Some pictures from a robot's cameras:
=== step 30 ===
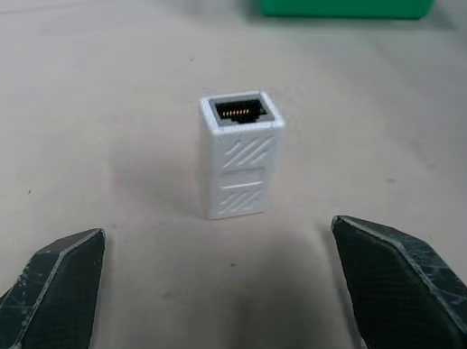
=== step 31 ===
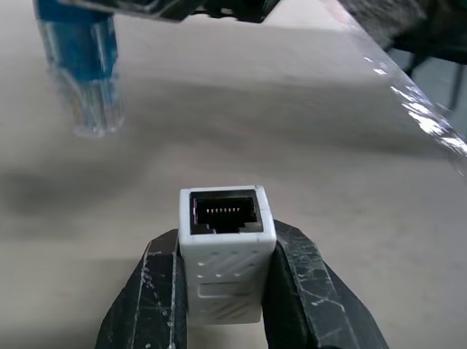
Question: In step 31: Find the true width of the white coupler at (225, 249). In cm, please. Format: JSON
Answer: {"answer_cm": 1.9}

